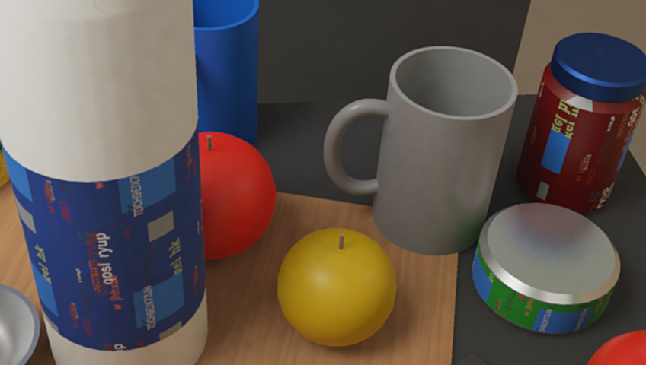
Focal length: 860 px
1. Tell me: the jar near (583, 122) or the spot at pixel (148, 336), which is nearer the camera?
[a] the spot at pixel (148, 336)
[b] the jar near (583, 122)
a
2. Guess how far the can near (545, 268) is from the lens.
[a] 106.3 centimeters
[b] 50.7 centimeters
b
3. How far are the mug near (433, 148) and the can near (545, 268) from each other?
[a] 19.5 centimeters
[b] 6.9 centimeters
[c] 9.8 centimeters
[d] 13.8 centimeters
c
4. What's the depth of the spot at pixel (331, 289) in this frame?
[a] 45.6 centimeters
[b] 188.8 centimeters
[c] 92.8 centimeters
a
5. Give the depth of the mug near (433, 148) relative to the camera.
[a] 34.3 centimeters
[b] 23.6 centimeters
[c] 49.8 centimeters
c
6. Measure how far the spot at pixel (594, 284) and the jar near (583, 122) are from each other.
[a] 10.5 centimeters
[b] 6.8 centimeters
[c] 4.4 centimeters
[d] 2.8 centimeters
a
